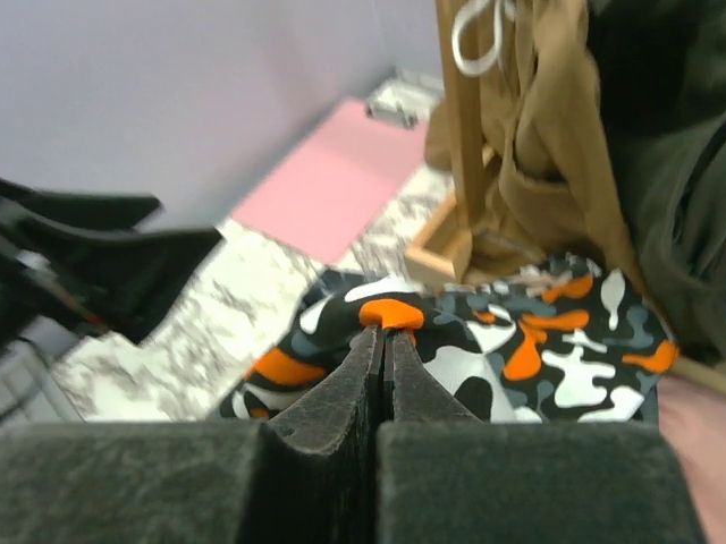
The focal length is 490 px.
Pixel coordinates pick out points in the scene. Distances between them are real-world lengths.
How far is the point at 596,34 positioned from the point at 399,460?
32.7cm

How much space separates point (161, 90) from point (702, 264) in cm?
64.7

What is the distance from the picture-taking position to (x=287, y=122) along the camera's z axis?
0.830m

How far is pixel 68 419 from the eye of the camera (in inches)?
25.01

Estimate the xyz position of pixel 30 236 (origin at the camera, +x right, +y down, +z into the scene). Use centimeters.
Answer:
(-15.9, -1.7, 24.9)

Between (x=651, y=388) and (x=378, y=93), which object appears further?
(x=378, y=93)

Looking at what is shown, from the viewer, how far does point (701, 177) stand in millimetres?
226

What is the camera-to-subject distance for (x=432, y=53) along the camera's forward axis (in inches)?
33.11

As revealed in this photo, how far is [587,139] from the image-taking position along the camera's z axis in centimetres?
27.3

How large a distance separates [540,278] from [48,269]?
1.185 ft

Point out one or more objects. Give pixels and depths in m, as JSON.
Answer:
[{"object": "shorts", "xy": [514, 329], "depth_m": 0.362}, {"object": "olive garment", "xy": [706, 147], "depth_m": 0.217}]

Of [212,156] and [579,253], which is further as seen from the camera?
[212,156]

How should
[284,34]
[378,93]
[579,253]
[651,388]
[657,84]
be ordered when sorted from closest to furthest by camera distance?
1. [657,84]
2. [651,388]
3. [579,253]
4. [284,34]
5. [378,93]

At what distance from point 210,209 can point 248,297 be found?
0.197m

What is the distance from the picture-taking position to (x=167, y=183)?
0.724 meters

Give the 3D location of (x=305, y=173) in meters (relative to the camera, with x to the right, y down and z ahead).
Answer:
(-0.089, -0.156, 0.794)

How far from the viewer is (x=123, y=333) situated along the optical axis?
11.40 inches

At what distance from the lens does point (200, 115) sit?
2.342 feet
